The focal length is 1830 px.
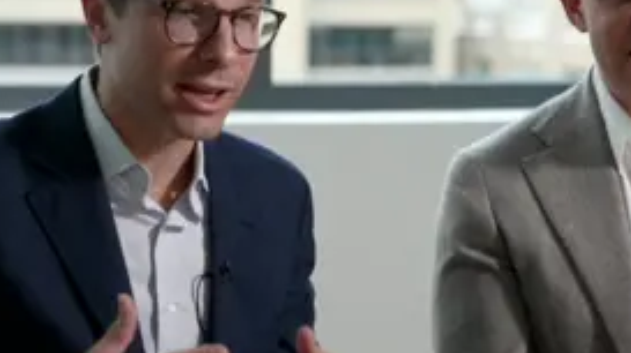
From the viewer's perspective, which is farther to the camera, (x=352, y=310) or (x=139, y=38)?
(x=352, y=310)

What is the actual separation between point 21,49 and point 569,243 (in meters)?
1.77

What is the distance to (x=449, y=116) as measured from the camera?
3.84 m

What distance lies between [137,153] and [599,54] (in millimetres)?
677

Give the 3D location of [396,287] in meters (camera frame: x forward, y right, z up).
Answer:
(3.75, 0.17, -0.23)

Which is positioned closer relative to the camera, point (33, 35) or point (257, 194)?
point (257, 194)

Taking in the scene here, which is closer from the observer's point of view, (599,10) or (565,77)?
(599,10)

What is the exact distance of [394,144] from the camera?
12.2 feet

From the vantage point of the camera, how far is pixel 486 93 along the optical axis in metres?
3.97

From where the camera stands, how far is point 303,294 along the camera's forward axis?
230cm

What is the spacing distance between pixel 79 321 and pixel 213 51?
1.11ft

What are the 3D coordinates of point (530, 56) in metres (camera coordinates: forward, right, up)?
(4.28, 0.50, 0.28)

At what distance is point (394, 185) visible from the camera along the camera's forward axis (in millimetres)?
3730

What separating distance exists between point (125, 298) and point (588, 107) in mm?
827

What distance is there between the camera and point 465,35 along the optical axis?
4.27m

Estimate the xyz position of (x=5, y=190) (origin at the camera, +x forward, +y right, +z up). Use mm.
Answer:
(2069, -346, -16)

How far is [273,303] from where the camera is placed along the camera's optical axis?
221 centimetres

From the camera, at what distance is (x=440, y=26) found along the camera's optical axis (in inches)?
168

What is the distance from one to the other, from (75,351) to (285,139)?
5.34 ft

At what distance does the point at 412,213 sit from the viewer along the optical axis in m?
3.75

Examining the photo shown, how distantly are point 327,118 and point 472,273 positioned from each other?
4.38 feet
